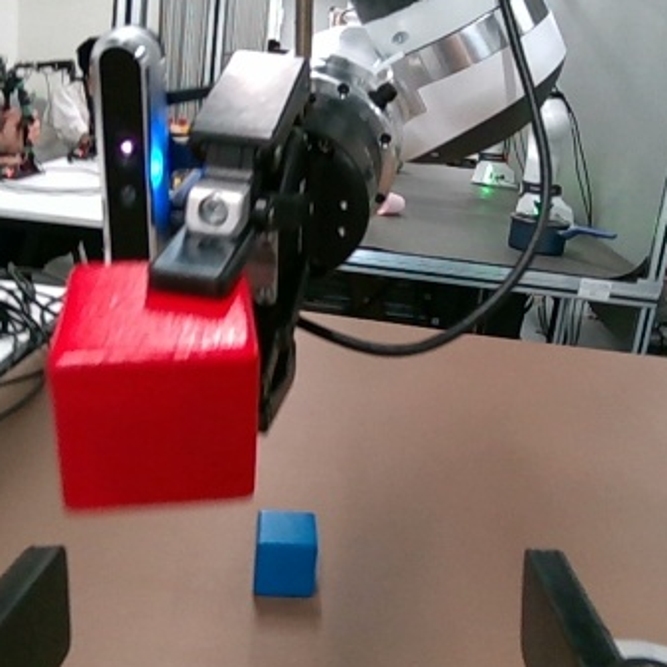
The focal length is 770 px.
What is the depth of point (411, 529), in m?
0.740
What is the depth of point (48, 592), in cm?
14.0
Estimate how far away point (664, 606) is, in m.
0.664
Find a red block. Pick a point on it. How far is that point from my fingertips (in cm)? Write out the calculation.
Where the fingertips would meet: pixel (299, 563), depth: about 16.4 cm
Red block: pixel (153, 384), depth: about 25.0 cm
Ahead = object depth - fingertip depth = 25.0 - 16.4 = 8.6 cm
Right of the fingertips: about -5.3 cm
Down from the fingertips: about -2.6 cm
Straight-line distance = sqrt(ahead^2 + right^2 + down^2) = sqrt(8.6^2 + (-5.3)^2 + (-2.6)^2) = 10.4 cm
